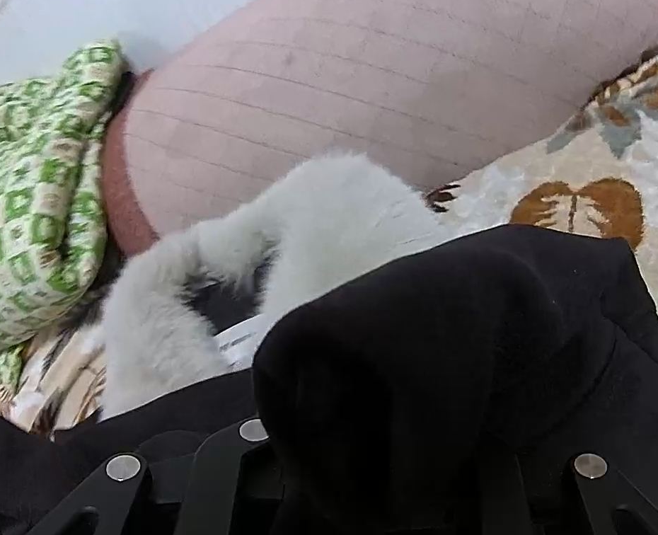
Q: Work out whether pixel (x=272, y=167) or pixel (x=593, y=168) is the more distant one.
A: pixel (x=272, y=167)
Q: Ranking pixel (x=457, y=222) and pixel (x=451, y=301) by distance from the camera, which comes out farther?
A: pixel (x=457, y=222)
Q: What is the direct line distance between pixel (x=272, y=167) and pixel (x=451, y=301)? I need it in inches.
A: ~14.1 inches
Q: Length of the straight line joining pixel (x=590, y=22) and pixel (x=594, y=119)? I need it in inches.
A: ~3.9 inches
